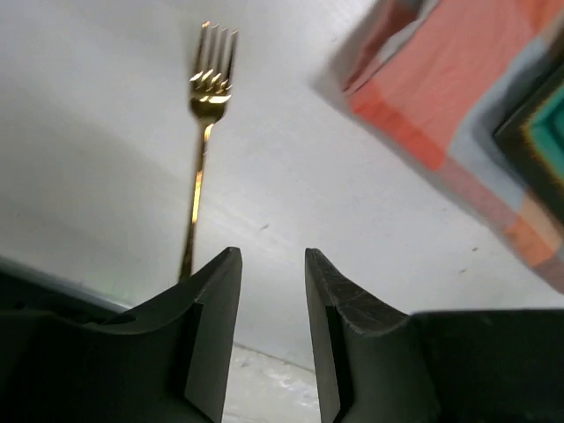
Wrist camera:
Estimate how far from the lens point [288, 220] is. Report lengths in cm. Answer in JSON.
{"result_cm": 27.7}
Need depth of point [120, 320] from the camera. Report lengths in cm. Answer in JSON.
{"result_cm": 7.3}
Compare the depth of point [374, 285] and point [286, 226]; which is closer to the camera? Answer in JSON.
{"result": "point [286, 226]"}
Checking: how far is point [106, 293] from my camera right now in cm? Answer in JSON.
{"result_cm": 26.9}
What distance is point [349, 102] from the camera at in cm? Answer in JSON.
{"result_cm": 21.8}
Find the distance between point [253, 291] and the camera. Report lengths in cm. Answer in JSON.
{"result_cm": 30.2}
